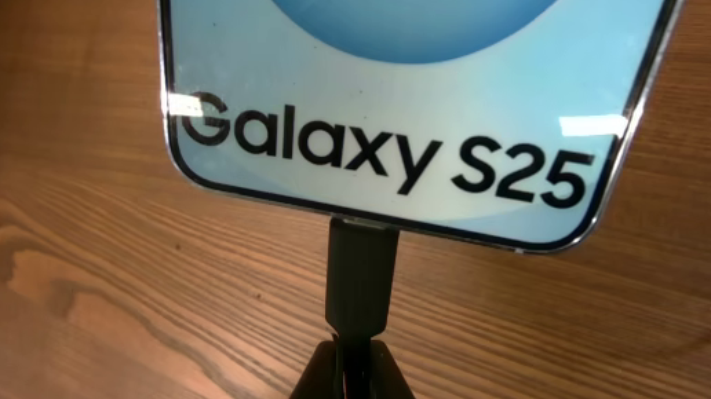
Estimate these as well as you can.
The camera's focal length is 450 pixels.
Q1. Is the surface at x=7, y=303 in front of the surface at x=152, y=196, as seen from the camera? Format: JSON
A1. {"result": false}

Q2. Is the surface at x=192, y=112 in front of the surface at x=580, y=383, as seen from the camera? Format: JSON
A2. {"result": true}

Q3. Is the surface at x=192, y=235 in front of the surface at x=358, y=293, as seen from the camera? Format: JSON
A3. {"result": false}

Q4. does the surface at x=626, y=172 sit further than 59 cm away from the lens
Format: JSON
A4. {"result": false}

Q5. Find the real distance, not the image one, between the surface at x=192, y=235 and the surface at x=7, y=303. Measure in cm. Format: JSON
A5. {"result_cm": 30.6}

